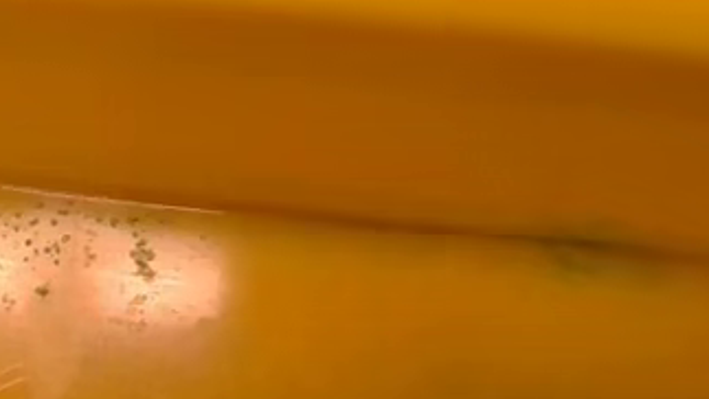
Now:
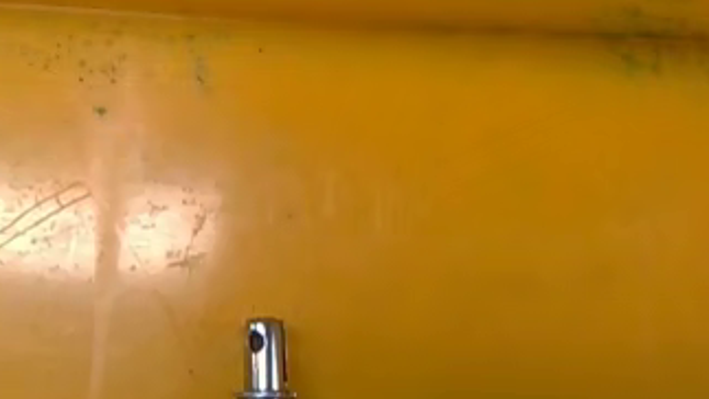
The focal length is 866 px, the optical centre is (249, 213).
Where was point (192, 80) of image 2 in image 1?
[133, 265]
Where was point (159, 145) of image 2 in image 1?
[98, 330]
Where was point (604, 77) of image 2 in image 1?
[538, 279]
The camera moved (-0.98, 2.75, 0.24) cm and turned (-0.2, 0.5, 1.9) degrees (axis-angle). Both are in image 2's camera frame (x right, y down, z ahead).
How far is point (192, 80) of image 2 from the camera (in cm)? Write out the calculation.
In image 1: (133, 265)
Lens distortion: small
Corrected for the turn = (133, 265) rotated by (0.2, -0.5, -1.9) degrees = (127, 266)
Shift in y = 266 - 80 = 186 px
Pixels from centre = 266 - 213 = 53 px
Depth = (focal length * move down - pixels from centre * move ahead) / shift = (866 * 2.75 - 53 * 0.24) / 186 = (2381.5 - 12.72) / 186 = 2368.78 / 186 = 12.7 cm
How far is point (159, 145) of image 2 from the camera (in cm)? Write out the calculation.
In image 1: (98, 330)
Lens distortion: small
Corrected for the turn = (98, 330) rotated by (0.2, -0.5, -1.9) degrees = (94, 332)
Shift in y = 332 - 145 = 187 px
Pixels from centre = 332 - 213 = 119 px
Depth = (focal length * move down - pixels from centre * move ahead) / shift = (866 * 2.75 - 119 * 0.24) / 187 = (2381.5 - 28.56) / 187 = 2352.94 / 187 = 12.6 cm
